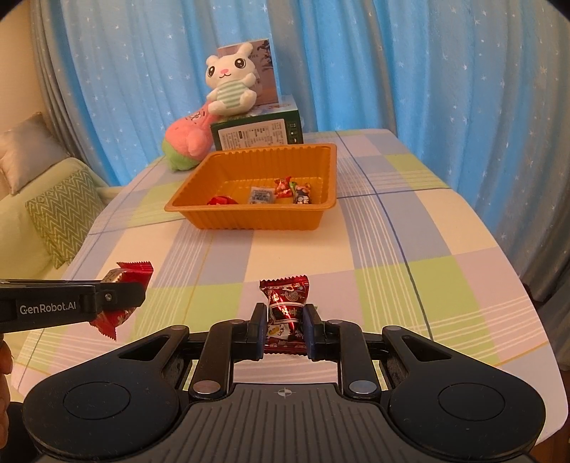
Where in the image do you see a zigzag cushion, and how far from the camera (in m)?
(61, 214), 0.922 m

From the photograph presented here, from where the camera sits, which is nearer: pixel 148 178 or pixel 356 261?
pixel 356 261

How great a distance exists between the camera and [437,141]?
2.484 ft

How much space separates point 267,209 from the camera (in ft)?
1.195

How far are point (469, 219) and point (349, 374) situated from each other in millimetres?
436

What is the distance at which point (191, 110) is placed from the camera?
2.913 ft

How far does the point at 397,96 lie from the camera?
696 millimetres

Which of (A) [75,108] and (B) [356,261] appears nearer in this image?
(B) [356,261]

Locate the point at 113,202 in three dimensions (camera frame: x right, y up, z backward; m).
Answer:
(-0.466, 0.119, -0.615)

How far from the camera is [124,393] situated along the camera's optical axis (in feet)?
0.158

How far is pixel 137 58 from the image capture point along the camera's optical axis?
30.97 inches

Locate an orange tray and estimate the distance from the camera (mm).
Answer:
(228, 221), 419 mm

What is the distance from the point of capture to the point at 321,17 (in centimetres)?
59.7

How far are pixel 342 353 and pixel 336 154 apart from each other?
0.430 meters

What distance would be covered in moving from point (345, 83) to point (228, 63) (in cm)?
44.1

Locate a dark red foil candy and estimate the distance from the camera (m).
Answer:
[287, 303], 0.146 m

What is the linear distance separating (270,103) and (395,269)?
530mm

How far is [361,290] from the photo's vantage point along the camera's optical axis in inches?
12.29

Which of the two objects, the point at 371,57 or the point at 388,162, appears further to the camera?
the point at 371,57

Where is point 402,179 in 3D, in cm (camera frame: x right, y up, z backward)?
(23.7, 13.4, -49.0)
